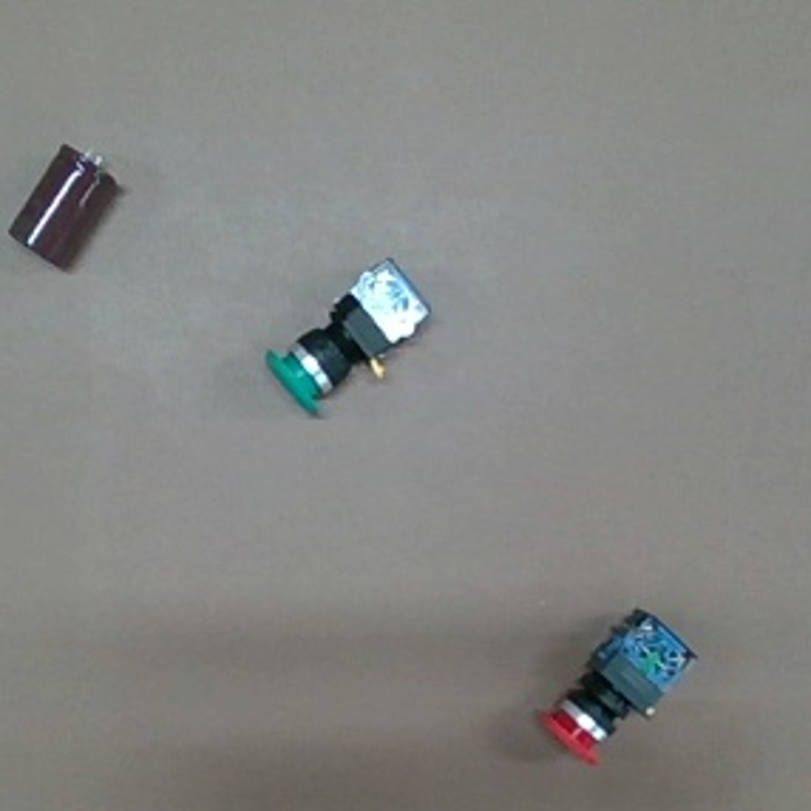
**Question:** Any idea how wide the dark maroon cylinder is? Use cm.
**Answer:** approx. 3.1 cm

